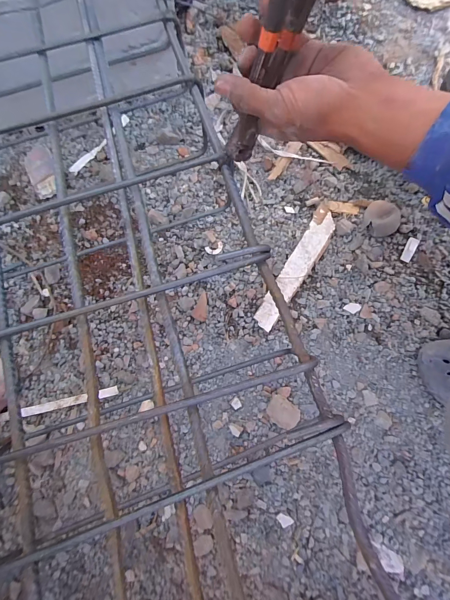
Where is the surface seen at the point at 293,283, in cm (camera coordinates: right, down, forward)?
(11.4, -2.7, 50.8)

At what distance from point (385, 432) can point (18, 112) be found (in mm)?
805

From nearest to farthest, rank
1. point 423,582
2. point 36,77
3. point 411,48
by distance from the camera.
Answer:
point 423,582
point 36,77
point 411,48

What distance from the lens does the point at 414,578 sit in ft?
1.295

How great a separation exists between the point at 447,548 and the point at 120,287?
59.2cm

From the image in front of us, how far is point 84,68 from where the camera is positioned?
1.733 ft

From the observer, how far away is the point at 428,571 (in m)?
0.396

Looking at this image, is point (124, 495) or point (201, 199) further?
point (201, 199)

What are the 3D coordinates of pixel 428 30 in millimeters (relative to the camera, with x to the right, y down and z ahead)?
(440, -582, 661)

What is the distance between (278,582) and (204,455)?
0.287 metres

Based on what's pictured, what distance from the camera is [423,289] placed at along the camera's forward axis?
0.507 meters

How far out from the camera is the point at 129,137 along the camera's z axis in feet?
1.983

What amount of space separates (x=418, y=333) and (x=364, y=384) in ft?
0.392

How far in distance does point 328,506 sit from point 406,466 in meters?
0.124

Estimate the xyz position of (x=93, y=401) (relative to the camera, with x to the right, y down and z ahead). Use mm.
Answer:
(-122, 94, 284)

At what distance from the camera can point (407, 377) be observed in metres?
0.470

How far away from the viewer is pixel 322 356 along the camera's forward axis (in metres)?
0.480

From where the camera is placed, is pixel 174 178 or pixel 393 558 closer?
pixel 393 558

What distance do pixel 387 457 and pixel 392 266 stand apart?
0.979 feet

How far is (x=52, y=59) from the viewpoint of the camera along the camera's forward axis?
0.501 m

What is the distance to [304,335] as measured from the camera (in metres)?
0.492

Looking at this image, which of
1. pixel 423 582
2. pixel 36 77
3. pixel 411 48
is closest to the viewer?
pixel 423 582
